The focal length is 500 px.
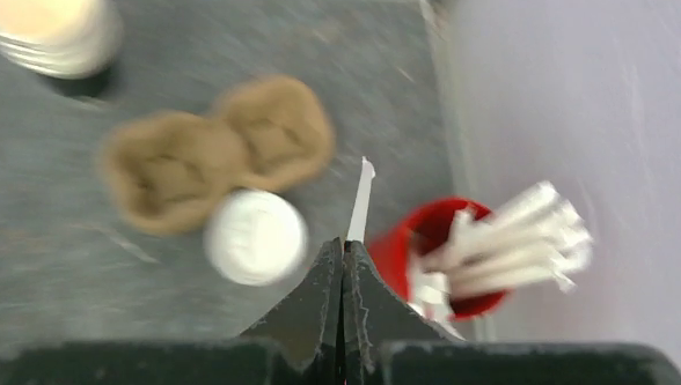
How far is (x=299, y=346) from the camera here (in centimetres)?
7.3

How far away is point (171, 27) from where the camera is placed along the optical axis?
600 millimetres

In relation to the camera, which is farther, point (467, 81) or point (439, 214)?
point (467, 81)

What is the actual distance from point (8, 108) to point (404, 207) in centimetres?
44.7

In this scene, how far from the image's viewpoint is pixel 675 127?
0.38 m

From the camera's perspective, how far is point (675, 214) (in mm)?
382

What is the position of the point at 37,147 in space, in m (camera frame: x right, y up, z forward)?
(-0.320, 0.048, 0.532)

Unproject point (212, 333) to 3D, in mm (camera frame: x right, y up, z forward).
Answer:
(-130, -144, 512)

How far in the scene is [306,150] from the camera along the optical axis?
54.5 cm

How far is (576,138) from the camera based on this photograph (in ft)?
1.64

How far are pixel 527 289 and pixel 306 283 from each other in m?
0.52

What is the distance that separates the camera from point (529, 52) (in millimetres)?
581

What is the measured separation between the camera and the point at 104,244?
51.7cm

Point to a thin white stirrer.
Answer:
(361,193)

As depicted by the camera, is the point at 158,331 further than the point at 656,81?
Yes

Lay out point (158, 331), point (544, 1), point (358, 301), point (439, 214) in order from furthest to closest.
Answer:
point (544, 1) > point (158, 331) > point (439, 214) > point (358, 301)

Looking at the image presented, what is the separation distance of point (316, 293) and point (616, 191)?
1.405 feet

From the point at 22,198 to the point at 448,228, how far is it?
17.00 inches
